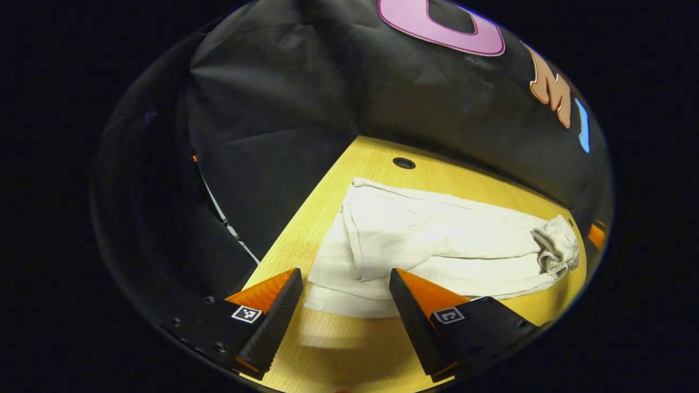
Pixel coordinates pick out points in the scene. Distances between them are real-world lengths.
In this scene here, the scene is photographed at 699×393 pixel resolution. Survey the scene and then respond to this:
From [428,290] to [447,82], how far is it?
15.80 inches

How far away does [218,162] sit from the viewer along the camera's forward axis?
0.350 metres

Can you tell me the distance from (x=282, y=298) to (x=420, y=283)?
0.331 feet

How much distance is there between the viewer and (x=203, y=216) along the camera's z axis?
1.184ft

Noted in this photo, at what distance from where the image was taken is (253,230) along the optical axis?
1.646 feet

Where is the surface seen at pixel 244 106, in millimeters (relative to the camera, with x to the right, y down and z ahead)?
(-238, -234, 298)

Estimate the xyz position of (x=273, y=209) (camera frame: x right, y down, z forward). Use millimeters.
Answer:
(-227, 44, 490)

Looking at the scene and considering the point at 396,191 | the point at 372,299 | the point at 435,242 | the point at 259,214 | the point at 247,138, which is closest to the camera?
the point at 372,299

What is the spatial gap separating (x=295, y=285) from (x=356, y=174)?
0.784ft

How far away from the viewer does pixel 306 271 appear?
16.0cm

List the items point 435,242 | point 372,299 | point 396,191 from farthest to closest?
point 396,191
point 435,242
point 372,299

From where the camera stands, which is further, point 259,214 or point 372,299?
point 259,214

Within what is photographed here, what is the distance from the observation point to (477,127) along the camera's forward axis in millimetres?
302

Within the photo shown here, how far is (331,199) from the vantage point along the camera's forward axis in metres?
0.256

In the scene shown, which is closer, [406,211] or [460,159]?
[406,211]

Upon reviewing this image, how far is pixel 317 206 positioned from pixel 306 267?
103 mm

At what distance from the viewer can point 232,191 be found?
0.411 meters

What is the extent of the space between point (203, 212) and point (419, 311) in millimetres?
528

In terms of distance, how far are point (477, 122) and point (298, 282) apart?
1.527 feet

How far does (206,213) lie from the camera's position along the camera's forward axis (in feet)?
1.219

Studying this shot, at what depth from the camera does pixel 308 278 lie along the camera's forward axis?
153 mm

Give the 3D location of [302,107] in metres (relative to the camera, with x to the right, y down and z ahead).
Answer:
(-0.110, -0.236, 0.351)

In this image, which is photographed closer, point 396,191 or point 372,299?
point 372,299
